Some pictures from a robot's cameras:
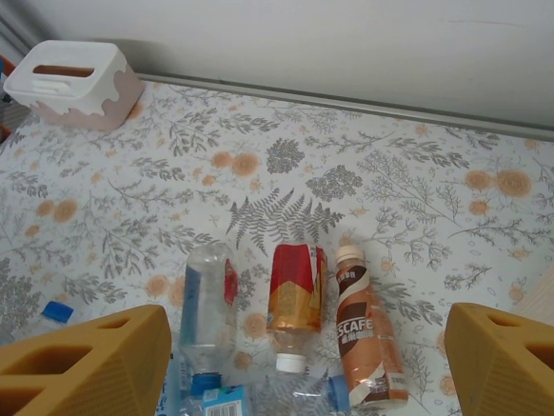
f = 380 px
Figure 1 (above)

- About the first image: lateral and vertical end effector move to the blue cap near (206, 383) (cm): left by 10; down by 27
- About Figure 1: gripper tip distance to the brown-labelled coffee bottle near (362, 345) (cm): 28
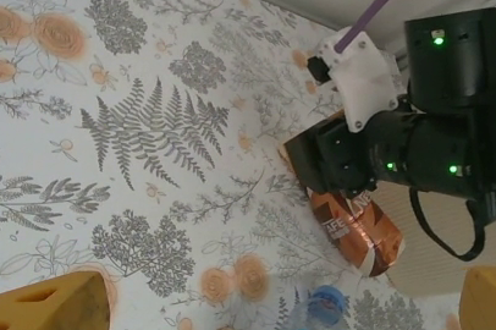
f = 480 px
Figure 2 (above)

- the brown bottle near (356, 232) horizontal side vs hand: right
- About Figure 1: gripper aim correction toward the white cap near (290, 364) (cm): left by 2; down by 25
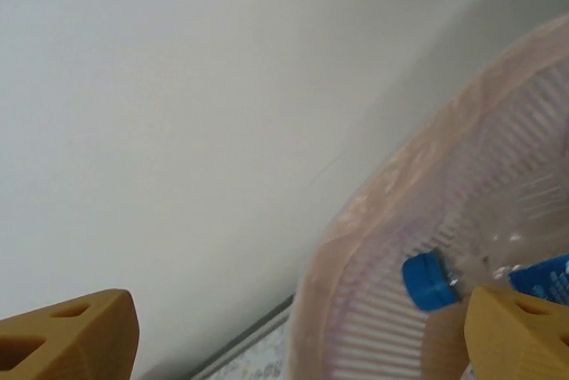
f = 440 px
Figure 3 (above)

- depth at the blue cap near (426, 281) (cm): 23
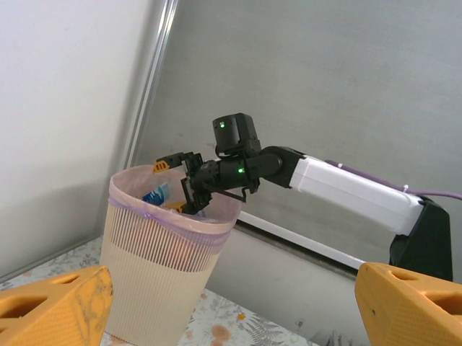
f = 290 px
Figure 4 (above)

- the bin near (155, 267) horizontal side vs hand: left
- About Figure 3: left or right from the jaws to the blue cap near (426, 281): right
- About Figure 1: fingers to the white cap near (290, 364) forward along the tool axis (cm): 19
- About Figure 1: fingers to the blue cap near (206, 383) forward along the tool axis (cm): 18
